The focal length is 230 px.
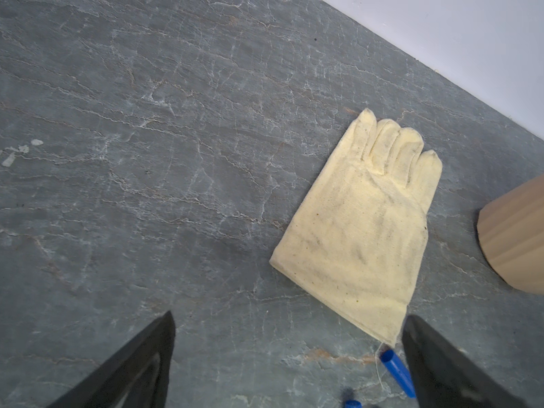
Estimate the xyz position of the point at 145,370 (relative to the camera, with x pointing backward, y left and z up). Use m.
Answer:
(-0.078, 0.042, -0.051)

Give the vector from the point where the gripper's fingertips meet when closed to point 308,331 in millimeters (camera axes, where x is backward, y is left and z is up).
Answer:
(-101, -28, -52)

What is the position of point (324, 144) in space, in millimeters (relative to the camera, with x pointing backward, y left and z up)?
(-270, -63, 66)

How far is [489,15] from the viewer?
0.334m

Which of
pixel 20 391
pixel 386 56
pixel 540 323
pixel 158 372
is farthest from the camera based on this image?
pixel 386 56

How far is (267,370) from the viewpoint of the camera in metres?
0.179

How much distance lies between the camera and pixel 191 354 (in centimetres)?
17.2

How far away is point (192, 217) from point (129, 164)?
71 mm

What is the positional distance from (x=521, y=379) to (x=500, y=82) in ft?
1.399

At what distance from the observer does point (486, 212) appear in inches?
10.68

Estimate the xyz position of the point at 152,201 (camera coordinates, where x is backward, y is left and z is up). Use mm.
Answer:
(-202, 102, 2)

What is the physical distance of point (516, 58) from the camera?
0.355 meters

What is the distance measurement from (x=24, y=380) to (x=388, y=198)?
31.8 cm

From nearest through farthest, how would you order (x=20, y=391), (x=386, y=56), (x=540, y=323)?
(x=20, y=391)
(x=540, y=323)
(x=386, y=56)

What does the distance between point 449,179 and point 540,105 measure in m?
0.283

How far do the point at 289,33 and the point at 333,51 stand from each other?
69mm

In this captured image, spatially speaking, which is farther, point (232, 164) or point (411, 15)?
point (411, 15)

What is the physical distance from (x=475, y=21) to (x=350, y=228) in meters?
0.396

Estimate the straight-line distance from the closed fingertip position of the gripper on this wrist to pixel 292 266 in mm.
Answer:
111

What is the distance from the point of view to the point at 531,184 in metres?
0.227

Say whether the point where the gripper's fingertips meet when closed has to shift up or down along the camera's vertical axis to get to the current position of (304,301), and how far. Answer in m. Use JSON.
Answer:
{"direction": "down", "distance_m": 0.031}

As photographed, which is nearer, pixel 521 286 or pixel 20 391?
pixel 20 391

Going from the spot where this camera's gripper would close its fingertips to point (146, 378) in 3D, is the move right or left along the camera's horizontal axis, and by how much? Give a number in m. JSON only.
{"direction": "left", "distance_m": 0.046}

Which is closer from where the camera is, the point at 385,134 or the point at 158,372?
the point at 158,372

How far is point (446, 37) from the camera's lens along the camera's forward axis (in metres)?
0.370

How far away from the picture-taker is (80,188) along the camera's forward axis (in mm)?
192

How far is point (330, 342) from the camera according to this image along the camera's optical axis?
0.197 metres
